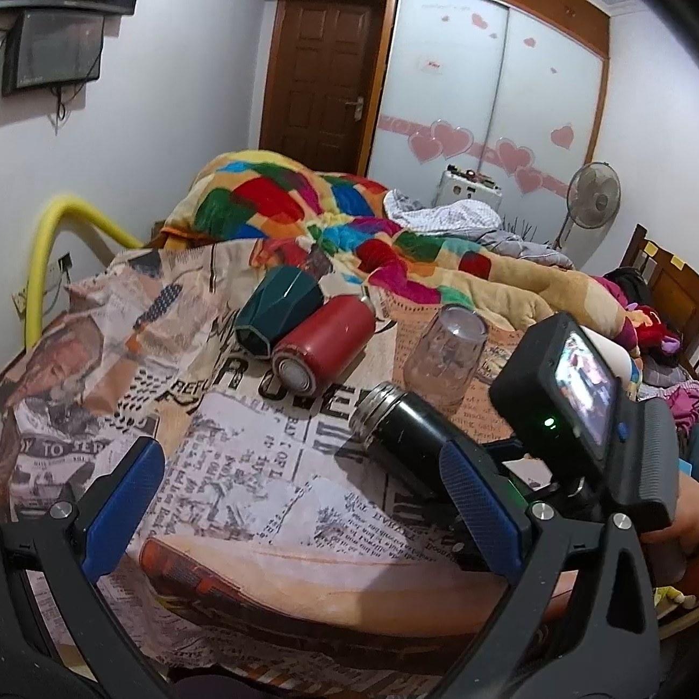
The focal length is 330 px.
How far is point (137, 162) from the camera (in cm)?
124.5
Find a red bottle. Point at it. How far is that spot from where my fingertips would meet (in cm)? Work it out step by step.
Where the fingertips would meet: at (301, 433), depth ≈ 13.1 cm
Red bottle: at (323, 346), depth ≈ 28.2 cm
Forward = object depth − fingertip depth = 28.2 − 13.1 = 15.1 cm
Right of the fingertips ≈ 1.9 cm
Down from the fingertips ≈ -3.6 cm
Straight-line distance = √(forward² + right² + down²) = √(15.1² + 1.9² + (-3.6)²) = 15.6 cm
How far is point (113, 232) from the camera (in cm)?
115.2
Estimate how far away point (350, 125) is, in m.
2.173
